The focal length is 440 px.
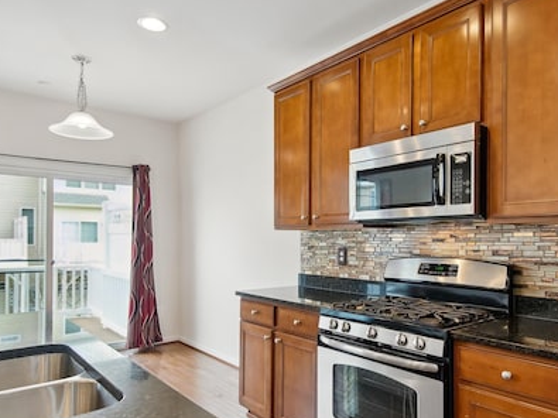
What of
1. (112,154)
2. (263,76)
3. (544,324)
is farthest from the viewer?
(112,154)

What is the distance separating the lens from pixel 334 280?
3112mm

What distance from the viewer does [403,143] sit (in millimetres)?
2273

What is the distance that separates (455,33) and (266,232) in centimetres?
231

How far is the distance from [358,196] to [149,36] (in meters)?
1.85

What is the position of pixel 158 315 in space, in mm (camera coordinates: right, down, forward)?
(-1386, 1251, 5108)

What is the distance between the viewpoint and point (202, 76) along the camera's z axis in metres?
3.91

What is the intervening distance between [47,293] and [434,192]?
13.1ft

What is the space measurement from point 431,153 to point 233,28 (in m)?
1.64

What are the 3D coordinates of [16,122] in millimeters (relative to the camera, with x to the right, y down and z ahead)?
(-2463, -803, 4366)

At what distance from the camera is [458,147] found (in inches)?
79.4

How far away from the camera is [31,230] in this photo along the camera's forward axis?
14.7 feet

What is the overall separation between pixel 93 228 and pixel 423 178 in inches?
158

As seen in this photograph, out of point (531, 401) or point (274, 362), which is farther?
point (274, 362)

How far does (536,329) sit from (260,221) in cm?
265

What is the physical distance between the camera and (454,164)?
2.03m

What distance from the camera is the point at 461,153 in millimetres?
2003

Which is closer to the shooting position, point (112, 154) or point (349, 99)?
point (349, 99)

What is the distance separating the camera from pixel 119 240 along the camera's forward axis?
5258mm

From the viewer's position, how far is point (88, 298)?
4.99 m

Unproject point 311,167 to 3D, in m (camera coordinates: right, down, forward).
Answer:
(0.22, -0.27, 2.92)

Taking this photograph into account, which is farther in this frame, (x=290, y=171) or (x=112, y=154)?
(x=112, y=154)

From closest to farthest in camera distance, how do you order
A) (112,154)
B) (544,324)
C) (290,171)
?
(544,324)
(290,171)
(112,154)
